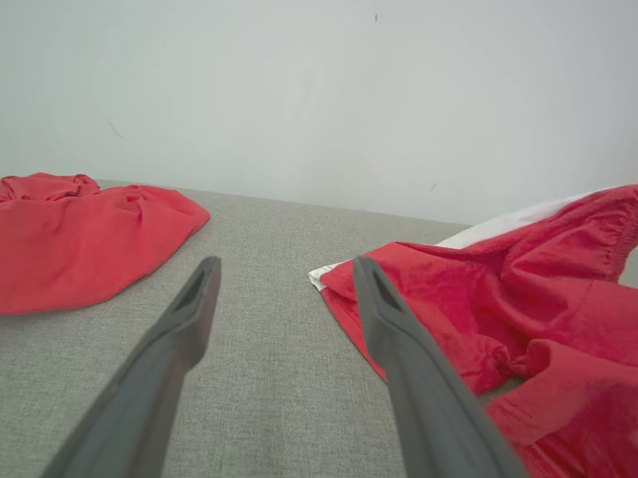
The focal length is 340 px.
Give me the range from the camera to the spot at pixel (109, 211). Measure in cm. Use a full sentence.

Relative to the camera, the spot at pixel (109, 211) sits at a depth of 26.0 centimetres.

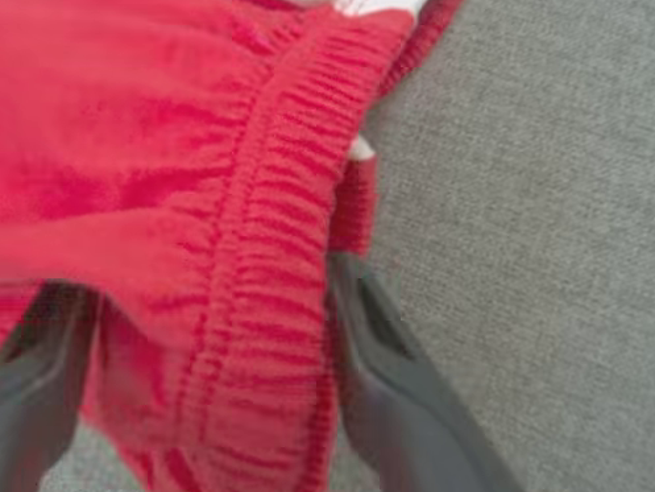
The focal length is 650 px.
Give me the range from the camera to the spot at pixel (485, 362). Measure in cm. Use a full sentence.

Relative to the camera, the spot at pixel (485, 362) sits at a depth of 12.4 centimetres.

